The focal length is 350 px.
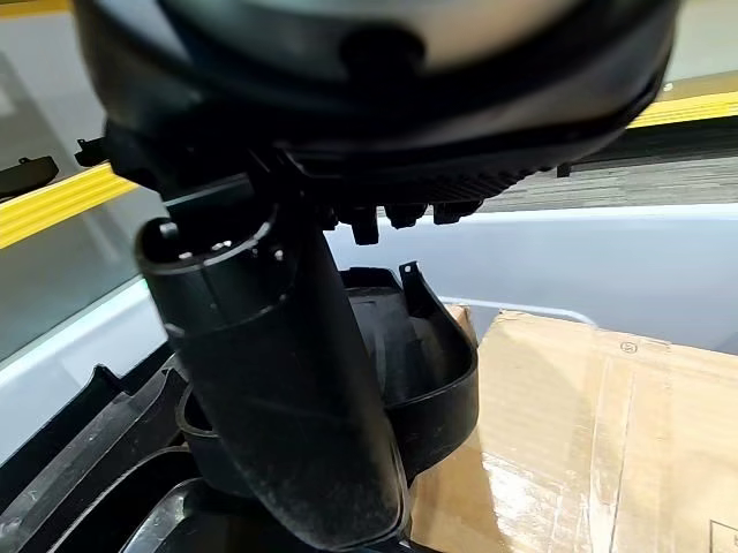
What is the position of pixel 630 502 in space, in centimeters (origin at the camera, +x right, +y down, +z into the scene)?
(11.3, 9.4, 15.0)

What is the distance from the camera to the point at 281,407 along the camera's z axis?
0.06 m

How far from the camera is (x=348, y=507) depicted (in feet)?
0.25

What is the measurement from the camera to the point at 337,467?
2.77 inches

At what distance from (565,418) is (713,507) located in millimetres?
63

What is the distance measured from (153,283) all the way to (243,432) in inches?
1.21

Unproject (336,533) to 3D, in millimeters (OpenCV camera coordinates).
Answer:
(-7, 55, 77)

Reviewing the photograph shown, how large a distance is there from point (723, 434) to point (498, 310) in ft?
0.48

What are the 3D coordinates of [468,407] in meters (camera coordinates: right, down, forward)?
(0.034, 0.041, 0.116)

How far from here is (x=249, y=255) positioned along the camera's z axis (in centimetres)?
5.3

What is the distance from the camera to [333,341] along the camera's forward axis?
66 mm

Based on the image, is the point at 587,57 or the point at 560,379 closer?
the point at 587,57

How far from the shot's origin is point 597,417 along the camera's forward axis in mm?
183

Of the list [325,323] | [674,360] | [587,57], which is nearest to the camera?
[587,57]

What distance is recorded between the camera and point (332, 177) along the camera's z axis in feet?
0.20

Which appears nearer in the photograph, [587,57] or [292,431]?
[587,57]

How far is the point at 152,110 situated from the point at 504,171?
55 mm

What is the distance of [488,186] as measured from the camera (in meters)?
0.07

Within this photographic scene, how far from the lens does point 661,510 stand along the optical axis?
0.474ft

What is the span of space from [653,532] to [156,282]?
0.20m

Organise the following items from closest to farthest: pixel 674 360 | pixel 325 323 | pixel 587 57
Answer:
pixel 587 57
pixel 325 323
pixel 674 360

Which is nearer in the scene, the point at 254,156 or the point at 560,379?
the point at 254,156

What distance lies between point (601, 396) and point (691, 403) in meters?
0.04
